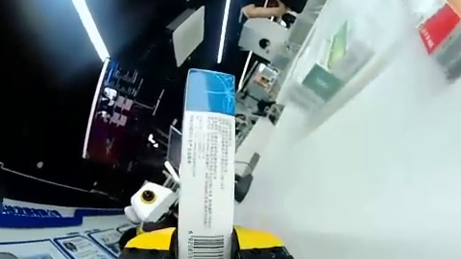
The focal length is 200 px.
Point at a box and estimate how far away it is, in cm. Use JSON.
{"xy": [207, 182], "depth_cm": 10.7}
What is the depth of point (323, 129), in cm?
26.9
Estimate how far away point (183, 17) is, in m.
2.914
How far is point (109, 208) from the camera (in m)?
3.612
